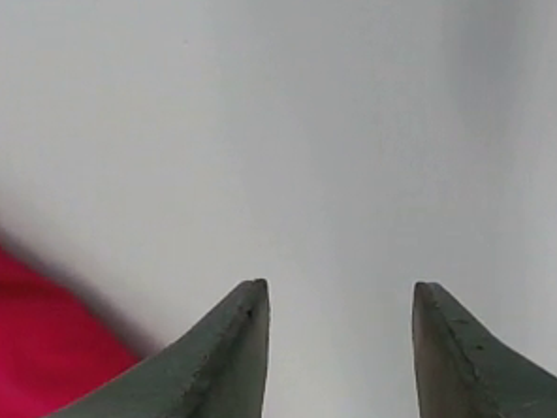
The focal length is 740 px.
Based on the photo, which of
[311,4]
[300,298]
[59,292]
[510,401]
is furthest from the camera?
[59,292]

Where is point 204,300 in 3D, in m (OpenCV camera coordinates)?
(-0.032, 0.040, 0.328)

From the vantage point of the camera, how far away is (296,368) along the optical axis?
0.323m

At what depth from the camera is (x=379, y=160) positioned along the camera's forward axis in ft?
0.872

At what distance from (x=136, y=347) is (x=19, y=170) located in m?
0.097

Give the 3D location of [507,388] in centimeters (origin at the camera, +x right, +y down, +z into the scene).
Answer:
(2.7, 2.2, 8.6)

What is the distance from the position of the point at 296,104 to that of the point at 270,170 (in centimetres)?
3.0

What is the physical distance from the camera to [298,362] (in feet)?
1.054

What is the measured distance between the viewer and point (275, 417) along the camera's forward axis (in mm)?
341

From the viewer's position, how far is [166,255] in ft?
1.066

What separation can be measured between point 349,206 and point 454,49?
72 millimetres

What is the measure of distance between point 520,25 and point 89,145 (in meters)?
0.182

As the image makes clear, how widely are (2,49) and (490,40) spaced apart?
19.8 centimetres

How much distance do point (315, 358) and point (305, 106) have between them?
11.2 cm

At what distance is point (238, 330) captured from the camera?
111mm

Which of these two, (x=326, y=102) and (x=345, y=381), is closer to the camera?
(x=326, y=102)

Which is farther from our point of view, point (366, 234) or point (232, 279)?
point (232, 279)

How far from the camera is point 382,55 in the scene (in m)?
0.249

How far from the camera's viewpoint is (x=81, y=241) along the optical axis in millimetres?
341

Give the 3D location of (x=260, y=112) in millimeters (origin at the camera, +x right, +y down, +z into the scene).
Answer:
(-6, -36, 277)

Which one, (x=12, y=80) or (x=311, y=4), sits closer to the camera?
(x=311, y=4)

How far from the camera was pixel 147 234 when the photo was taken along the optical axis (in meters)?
0.324

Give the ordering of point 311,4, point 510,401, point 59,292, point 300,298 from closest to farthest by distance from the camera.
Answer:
1. point 510,401
2. point 311,4
3. point 300,298
4. point 59,292
